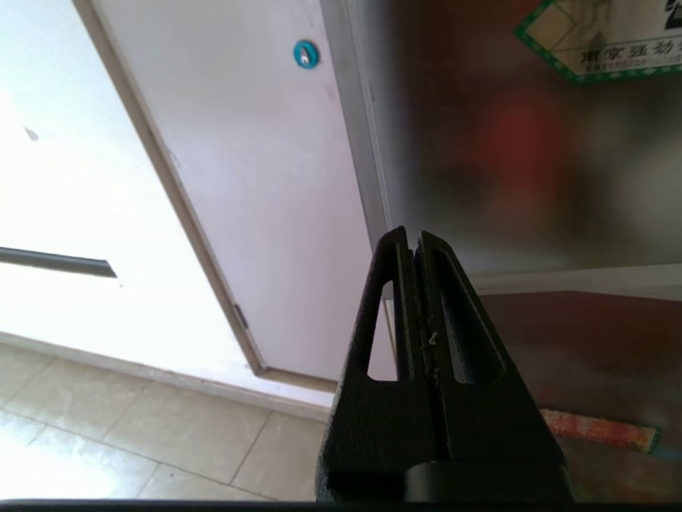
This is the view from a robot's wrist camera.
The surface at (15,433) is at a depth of 1.852 m.
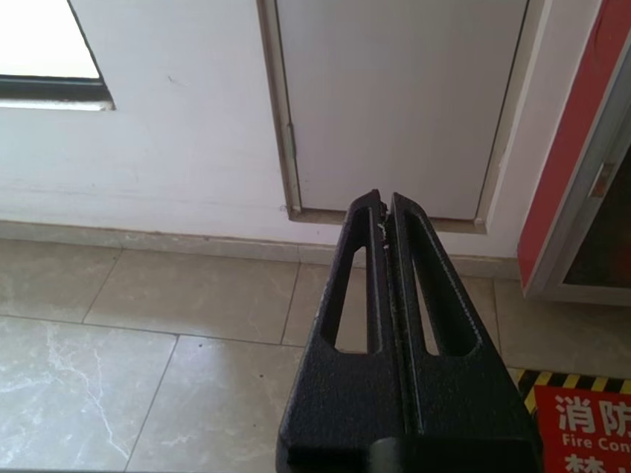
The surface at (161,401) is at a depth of 1.246 m.
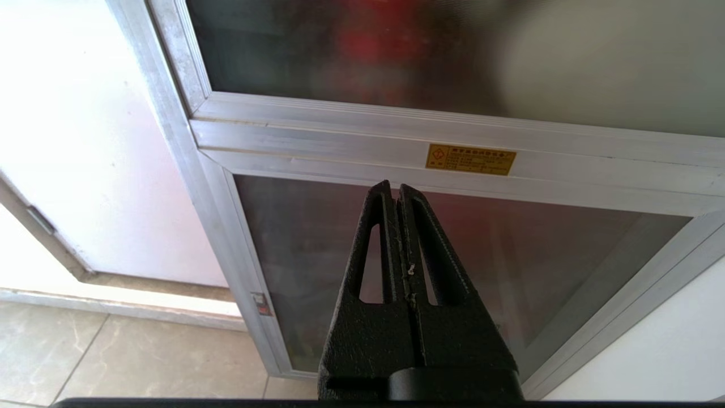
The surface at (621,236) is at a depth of 0.448 m.
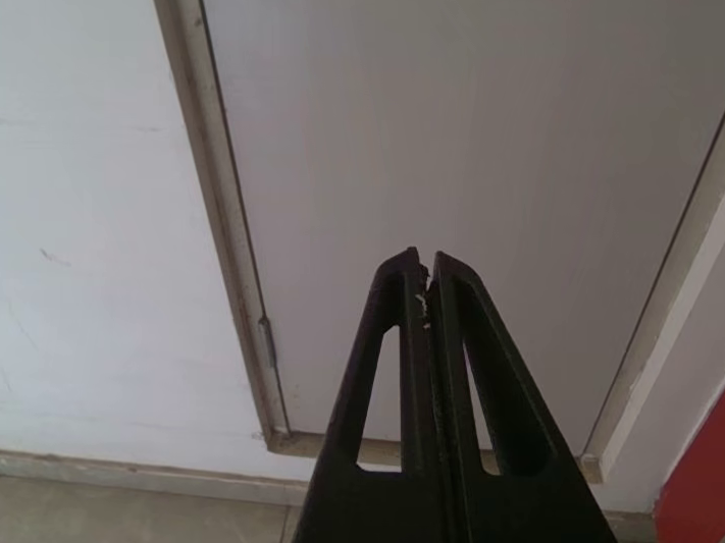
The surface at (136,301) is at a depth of 0.875 m.
